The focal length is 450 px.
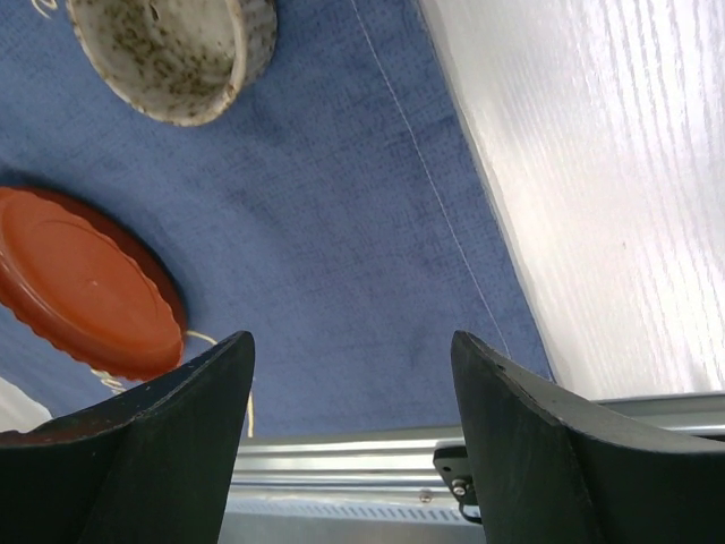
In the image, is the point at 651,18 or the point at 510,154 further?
the point at 510,154

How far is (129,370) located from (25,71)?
230mm

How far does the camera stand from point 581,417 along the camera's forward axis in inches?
3.06

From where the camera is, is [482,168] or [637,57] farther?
[482,168]

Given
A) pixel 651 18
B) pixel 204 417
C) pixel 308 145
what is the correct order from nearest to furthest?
pixel 204 417, pixel 651 18, pixel 308 145

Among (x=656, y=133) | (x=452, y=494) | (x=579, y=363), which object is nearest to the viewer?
(x=656, y=133)

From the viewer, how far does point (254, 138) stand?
0.217 meters

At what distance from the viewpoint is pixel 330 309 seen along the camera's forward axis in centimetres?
27.9

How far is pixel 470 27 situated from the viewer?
16.7 cm

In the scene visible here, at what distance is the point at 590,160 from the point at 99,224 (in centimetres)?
27.2

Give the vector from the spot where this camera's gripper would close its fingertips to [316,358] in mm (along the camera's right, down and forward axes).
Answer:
(-29, 38, 165)

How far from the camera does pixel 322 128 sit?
204 mm

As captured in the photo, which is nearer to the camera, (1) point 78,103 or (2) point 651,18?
(2) point 651,18

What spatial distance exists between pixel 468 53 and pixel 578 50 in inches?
1.57

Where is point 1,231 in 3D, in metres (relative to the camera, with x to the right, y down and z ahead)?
(-0.256, -0.031, 0.311)

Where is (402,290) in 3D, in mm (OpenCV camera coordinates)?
(23, 8, 252)

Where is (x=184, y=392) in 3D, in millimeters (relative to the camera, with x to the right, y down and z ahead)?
(-37, 24, 90)

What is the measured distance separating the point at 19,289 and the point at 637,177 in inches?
16.71

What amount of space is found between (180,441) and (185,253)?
0.704 feet

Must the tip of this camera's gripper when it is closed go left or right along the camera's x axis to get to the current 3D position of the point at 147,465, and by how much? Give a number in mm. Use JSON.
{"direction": "left", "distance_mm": 32}

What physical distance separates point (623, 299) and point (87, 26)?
268 millimetres

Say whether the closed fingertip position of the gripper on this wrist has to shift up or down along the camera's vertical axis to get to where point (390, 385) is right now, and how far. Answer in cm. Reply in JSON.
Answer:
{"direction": "down", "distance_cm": 5.7}

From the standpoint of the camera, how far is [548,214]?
20.5 centimetres

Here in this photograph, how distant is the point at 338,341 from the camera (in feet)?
0.974

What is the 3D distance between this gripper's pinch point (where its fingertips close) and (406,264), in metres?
0.098

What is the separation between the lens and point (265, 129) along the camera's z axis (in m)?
0.212

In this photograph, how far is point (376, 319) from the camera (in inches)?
10.75
